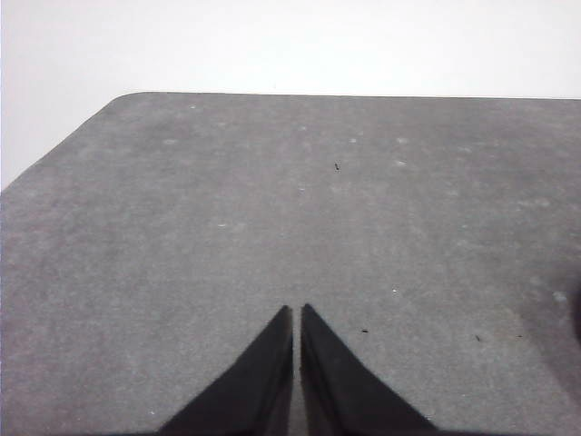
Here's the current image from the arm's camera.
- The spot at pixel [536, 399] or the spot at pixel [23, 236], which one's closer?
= spot at pixel [536, 399]
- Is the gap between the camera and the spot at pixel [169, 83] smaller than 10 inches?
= No.
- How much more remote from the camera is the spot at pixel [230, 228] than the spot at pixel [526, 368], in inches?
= 4.7
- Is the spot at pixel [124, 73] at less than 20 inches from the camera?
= No.
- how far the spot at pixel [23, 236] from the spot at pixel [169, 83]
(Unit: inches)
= 16.6
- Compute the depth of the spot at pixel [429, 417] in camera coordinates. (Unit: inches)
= 8.7
